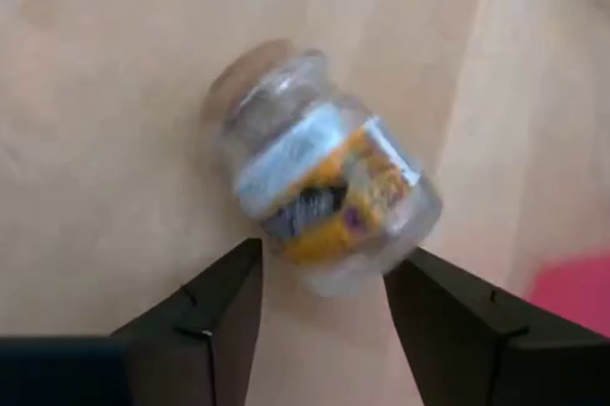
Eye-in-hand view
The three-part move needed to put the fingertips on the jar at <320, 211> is 0.2 centimetres to the left, 1.6 centimetres up and 0.9 centimetres back.
